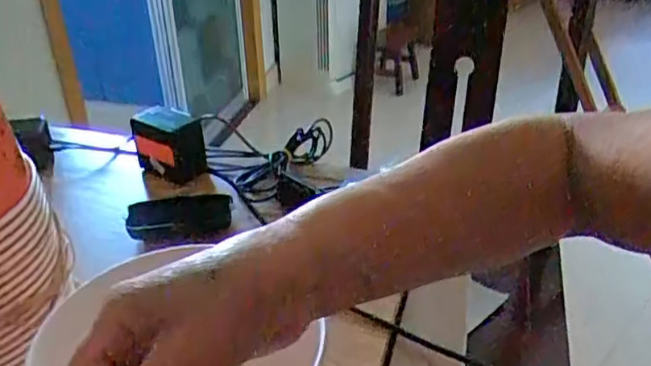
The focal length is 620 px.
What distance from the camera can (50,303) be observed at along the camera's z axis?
0.463m

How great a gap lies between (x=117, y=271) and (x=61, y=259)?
128mm

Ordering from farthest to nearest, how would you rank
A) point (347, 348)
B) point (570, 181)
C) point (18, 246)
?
point (347, 348) > point (18, 246) > point (570, 181)

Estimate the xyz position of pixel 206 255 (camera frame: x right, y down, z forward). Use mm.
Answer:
(-54, 33, 285)

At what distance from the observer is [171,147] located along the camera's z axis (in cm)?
74.3

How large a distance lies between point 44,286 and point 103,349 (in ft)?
0.712

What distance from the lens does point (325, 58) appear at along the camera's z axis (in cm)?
230.6

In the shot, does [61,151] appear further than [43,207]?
Yes

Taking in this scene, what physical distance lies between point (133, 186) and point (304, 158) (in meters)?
0.219

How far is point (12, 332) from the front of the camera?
44.0 centimetres

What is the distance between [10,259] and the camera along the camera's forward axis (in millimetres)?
425

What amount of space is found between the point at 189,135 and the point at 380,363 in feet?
1.253

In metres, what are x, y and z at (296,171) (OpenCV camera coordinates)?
(-0.037, -0.015, 0.776)

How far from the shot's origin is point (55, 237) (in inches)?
19.28

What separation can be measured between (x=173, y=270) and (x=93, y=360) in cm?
5.1

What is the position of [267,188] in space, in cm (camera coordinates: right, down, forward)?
(-6.8, 0.6, 72.1)

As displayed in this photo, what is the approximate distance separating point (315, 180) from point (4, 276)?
1.338ft

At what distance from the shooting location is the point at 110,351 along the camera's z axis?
0.272 m

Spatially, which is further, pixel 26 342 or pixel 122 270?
pixel 26 342

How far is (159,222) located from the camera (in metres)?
0.644

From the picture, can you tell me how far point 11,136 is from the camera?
432 millimetres

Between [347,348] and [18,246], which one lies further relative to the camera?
[347,348]

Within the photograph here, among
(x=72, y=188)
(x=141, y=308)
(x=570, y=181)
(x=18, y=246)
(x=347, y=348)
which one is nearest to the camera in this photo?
(x=141, y=308)
